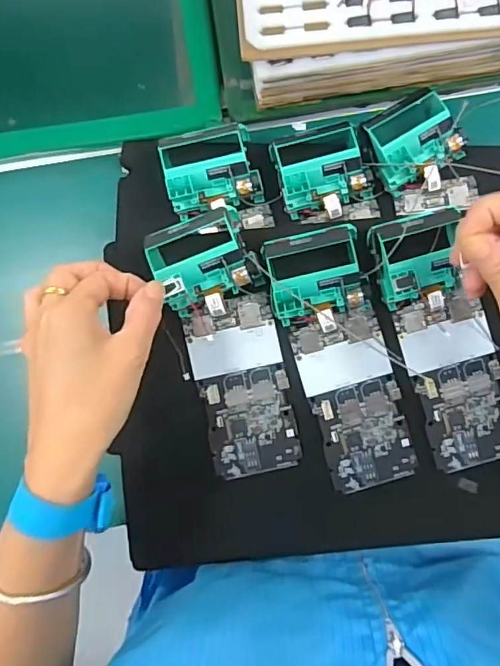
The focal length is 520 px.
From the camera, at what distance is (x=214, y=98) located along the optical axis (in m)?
0.420

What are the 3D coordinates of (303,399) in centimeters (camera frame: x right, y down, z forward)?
(4.3, 4.8, 39.7)

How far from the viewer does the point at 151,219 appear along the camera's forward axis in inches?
16.96

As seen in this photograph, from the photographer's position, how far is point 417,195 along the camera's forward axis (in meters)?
0.394

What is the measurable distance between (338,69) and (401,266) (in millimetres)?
153

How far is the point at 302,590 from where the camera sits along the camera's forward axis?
0.335 metres

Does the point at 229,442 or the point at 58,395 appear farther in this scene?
the point at 229,442

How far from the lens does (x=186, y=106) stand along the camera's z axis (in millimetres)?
421

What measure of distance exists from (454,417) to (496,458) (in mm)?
44

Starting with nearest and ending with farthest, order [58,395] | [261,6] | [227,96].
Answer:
[58,395] → [261,6] → [227,96]

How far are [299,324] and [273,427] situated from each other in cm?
8.0

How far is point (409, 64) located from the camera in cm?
35.3

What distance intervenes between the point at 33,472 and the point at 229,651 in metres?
0.143

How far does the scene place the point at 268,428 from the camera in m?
0.401

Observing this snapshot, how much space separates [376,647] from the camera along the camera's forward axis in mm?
291

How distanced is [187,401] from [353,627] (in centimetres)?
18.5

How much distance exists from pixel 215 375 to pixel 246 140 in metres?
0.187

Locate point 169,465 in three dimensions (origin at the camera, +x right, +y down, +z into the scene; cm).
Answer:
(-5.6, 9.6, 41.2)

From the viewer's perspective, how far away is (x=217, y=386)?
15.85 inches

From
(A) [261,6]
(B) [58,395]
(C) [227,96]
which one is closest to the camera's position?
(B) [58,395]

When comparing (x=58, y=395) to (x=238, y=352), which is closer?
(x=58, y=395)

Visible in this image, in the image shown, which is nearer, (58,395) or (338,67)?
(58,395)

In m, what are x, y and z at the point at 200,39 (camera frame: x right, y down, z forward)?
(-0.040, -0.246, 0.418)
